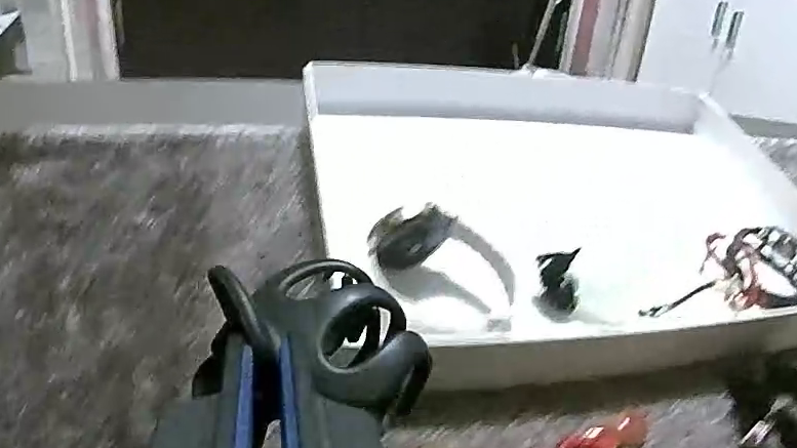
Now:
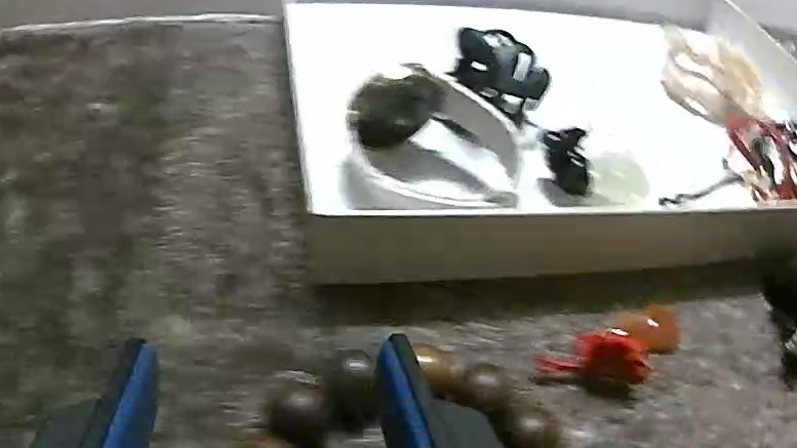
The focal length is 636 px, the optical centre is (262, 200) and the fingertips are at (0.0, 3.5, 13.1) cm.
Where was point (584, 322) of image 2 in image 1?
[566, 424]
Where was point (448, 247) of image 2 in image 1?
[453, 369]
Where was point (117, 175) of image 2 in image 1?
[166, 289]
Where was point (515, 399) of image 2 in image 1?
out of view
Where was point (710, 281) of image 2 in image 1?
[679, 384]
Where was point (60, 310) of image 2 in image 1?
[123, 411]
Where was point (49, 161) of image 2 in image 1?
[101, 270]
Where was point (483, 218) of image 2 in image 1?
[484, 347]
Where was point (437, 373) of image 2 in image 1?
out of view
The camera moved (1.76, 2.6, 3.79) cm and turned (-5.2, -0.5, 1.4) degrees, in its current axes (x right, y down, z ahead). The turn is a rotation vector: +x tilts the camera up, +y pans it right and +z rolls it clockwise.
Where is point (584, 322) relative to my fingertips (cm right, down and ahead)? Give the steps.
In image 1: (566, 424)
Lens distortion: too large to triangulate
Depth by eye ≈ 20.1 cm
Right of the camera ≈ 11.4 cm
Down from the camera ≈ 4.3 cm
Offset = (right, down, depth) - fingertips = (11.4, 4.3, 20.1) - (0.0, 3.5, 13.1) = (11.4, 0.8, 7.0) cm
Between the fingers? no
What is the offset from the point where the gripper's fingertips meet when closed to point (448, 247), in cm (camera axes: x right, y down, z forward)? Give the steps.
In image 1: (453, 369)
Lens distortion: too large to triangulate
Depth by eye ≈ 20.4 cm
Right of the camera ≈ 6.2 cm
Down from the camera ≈ 1.6 cm
Offset = (right, down, depth) - fingertips = (6.2, 1.6, 20.4) - (0.0, 3.5, 13.1) = (6.2, -1.9, 7.3) cm
Between the fingers? no
